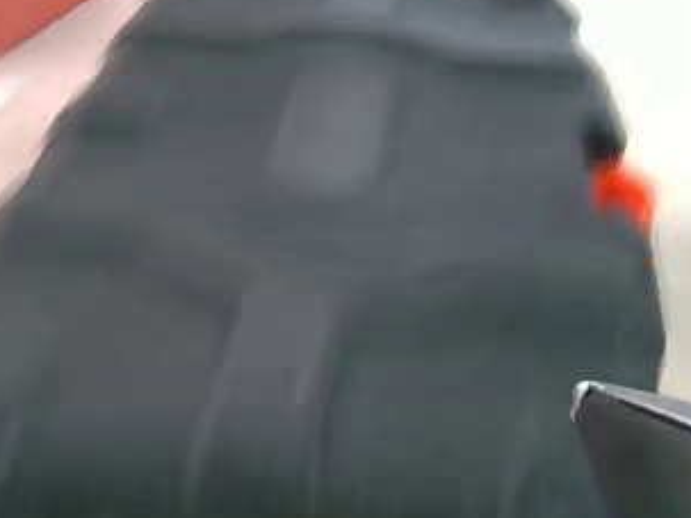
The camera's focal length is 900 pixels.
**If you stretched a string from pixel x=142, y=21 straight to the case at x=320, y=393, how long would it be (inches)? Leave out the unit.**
6.2

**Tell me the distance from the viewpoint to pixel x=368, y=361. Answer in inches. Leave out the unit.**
6.1

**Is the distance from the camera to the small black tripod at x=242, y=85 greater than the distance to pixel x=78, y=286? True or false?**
not in view

